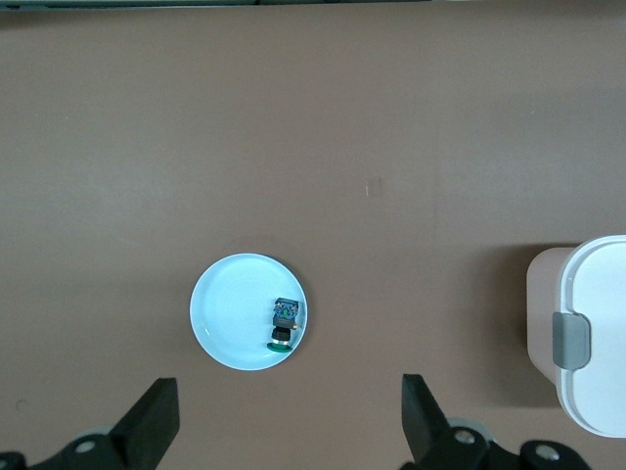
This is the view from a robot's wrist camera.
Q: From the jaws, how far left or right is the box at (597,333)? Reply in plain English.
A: The off-center distance of the box at (597,333) from the gripper centerline is 328 millimetres to the right.
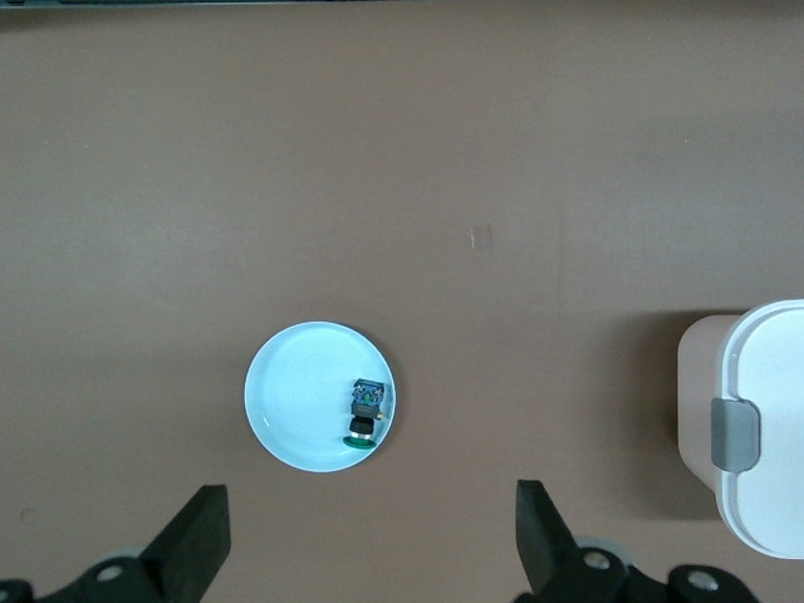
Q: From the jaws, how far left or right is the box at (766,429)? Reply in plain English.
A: The off-center distance of the box at (766,429) from the gripper centerline is 327 millimetres to the right.
